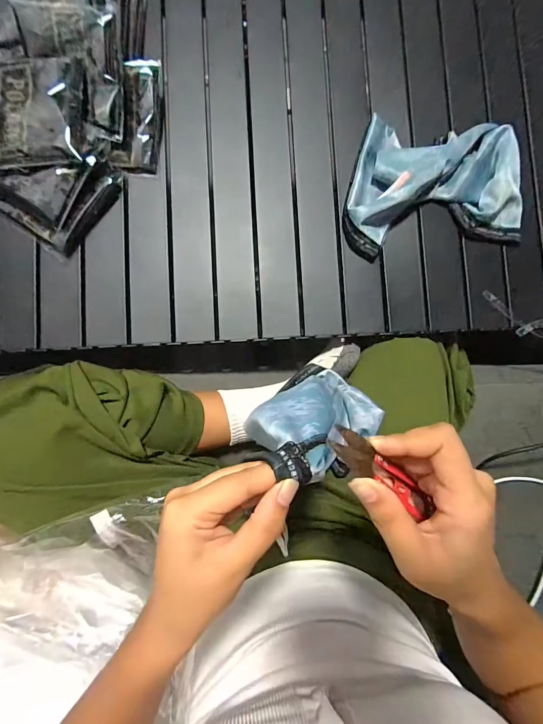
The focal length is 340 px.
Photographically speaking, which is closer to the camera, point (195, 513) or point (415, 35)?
point (195, 513)

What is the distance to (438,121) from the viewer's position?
1.631 ft

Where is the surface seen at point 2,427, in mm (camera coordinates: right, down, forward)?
(-261, 64, 332)

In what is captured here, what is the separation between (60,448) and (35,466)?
3.2 cm

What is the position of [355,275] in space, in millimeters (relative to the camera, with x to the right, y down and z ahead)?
(116, -120, 476)

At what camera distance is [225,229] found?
0.45m

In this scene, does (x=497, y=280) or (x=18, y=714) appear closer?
(x=18, y=714)

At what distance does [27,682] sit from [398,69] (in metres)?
0.88

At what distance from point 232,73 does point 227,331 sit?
37.6 cm

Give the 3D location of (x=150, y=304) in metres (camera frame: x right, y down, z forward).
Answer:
(-0.163, -0.077, 0.460)

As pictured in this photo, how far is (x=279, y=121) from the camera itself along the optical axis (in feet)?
1.61

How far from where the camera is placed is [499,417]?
50.2cm

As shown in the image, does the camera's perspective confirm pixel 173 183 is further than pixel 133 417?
Yes

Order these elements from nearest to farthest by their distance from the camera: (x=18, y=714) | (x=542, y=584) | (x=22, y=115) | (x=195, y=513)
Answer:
(x=195, y=513) < (x=18, y=714) < (x=22, y=115) < (x=542, y=584)

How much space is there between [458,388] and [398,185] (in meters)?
0.30

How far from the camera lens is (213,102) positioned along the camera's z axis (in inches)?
19.21

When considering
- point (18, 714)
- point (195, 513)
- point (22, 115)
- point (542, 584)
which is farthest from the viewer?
point (542, 584)

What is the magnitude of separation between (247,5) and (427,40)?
271 millimetres

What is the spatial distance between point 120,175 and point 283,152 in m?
0.23

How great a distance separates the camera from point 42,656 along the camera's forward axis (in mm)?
365

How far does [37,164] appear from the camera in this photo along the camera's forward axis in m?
0.41

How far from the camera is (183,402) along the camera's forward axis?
431 millimetres

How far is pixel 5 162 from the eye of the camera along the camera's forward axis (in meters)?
0.41
